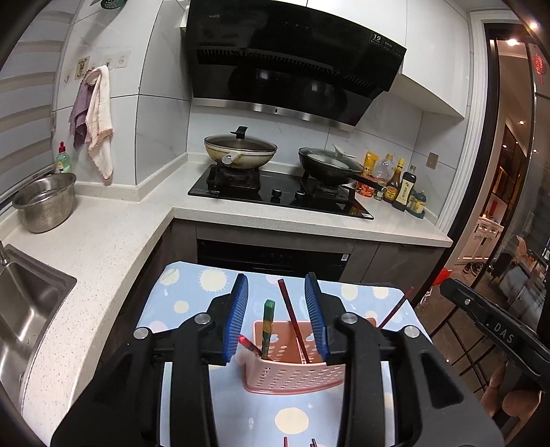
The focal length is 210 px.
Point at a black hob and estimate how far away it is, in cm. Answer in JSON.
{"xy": [245, 185], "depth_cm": 85.9}
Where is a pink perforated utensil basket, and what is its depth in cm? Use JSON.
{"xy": [287, 374], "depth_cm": 21.9}
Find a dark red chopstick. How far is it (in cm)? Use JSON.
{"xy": [281, 281], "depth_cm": 23.5}
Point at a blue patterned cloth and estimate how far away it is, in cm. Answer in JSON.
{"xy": [182, 289], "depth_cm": 42.1}
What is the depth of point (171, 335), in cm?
7.1
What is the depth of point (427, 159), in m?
1.05
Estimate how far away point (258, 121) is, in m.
1.05
